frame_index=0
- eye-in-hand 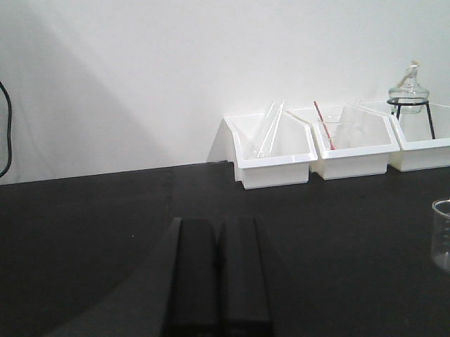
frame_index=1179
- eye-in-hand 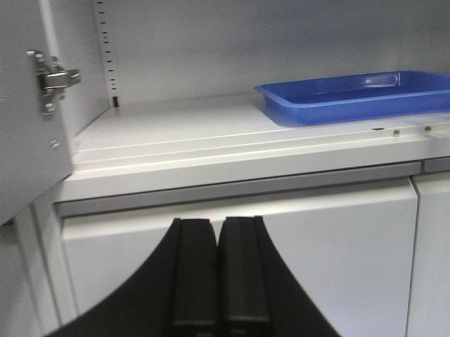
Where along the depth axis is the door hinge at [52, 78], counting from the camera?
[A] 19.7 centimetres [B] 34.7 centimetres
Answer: B
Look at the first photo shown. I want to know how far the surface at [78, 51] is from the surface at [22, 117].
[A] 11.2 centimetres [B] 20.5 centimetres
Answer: B
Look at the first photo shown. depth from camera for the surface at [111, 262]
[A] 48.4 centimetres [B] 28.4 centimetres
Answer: A
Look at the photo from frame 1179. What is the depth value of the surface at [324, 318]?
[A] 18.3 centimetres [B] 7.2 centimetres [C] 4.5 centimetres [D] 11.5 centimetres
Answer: B
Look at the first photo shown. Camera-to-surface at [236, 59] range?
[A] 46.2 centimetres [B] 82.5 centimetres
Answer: B
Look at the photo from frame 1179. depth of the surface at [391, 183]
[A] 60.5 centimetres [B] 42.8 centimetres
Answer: B
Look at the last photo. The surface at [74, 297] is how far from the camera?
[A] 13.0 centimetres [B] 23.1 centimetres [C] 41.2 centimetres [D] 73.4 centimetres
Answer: C
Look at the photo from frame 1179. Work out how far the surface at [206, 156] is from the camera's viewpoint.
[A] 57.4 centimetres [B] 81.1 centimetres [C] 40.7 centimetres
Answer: C
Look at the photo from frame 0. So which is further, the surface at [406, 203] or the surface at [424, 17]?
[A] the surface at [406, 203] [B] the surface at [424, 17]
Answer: B
